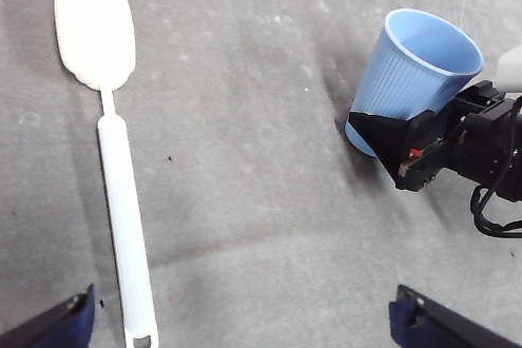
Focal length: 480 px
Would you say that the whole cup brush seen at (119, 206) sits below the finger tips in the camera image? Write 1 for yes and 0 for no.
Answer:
0
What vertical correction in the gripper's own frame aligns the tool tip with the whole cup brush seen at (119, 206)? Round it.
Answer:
4 centimeters down
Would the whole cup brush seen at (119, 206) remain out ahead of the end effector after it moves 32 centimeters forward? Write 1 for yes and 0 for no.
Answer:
0
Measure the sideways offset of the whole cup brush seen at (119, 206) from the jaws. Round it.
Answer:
8 centimeters to the left
